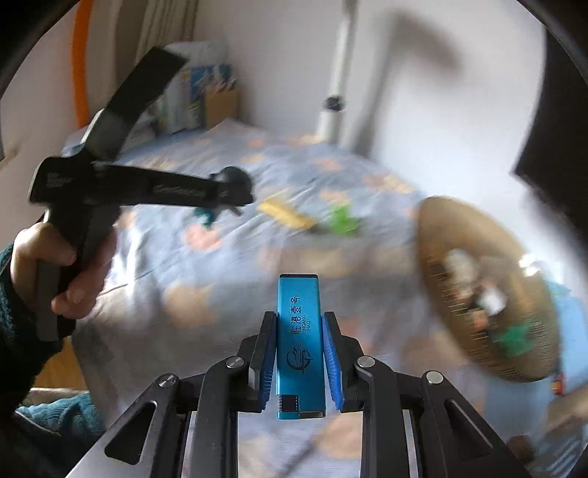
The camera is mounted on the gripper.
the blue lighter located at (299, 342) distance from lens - 0.106 meters
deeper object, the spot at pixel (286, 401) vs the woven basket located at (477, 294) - the woven basket located at (477, 294)
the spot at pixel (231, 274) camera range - 0.219 meters
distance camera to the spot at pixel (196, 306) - 0.189 meters
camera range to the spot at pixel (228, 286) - 0.209 meters
